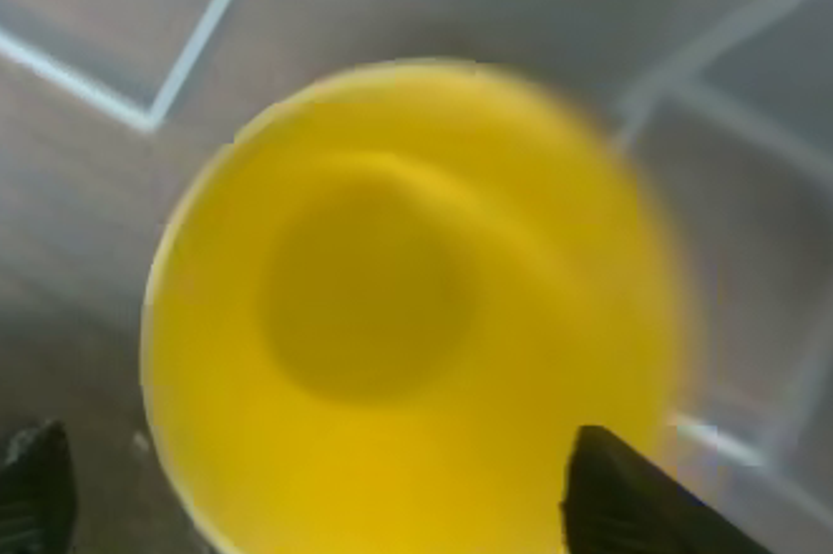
hand lateral shift for the yellow bowl @ 351,368 (cm): right: 1.0
approach-axis distance from the fingertips to the yellow bowl @ 351,368 (cm): 8.5
